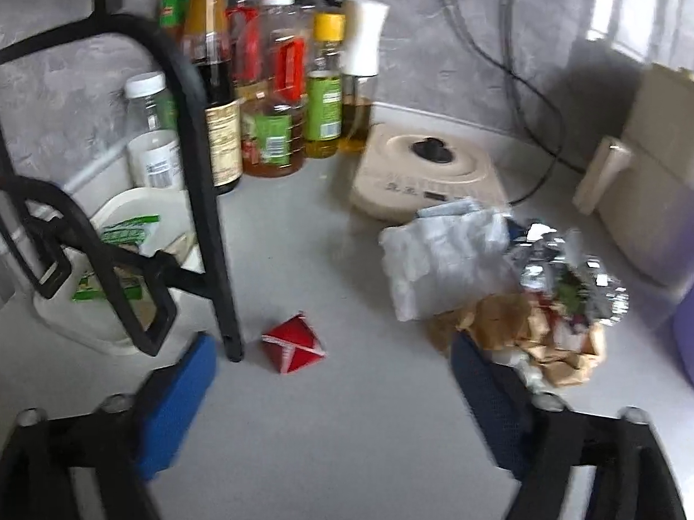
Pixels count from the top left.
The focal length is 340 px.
From where the camera sits, is the beige induction cooker closer or farther than the red folded wrapper at x=292, y=344?
[1] closer
[2] farther
-> 2
Given that the white wrapper at x=443, y=260 won't move, must the red folded wrapper at x=292, y=344 go left or right to reach it?
[1] left
[2] right
-> 2
Across the image, toward the red folded wrapper at x=292, y=344, which way does the beige induction cooker need to go? Left or right?
[1] left
[2] right
-> 1
The red folded wrapper at x=292, y=344 wider than 20mm?
[1] Yes
[2] No
-> 1
Okay, so there's the white wrapper at x=443, y=260. Is the beige induction cooker closer to the camera than that, or farther?
[1] farther
[2] closer
-> 1
relative to the beige induction cooker, is the white wrapper at x=443, y=260 down or up in the photo
[1] down
[2] up
-> 1
The white wrapper at x=443, y=260 won't move. To reach it, does the red folded wrapper at x=292, y=344 go up or down in the image?
[1] down
[2] up
-> 2
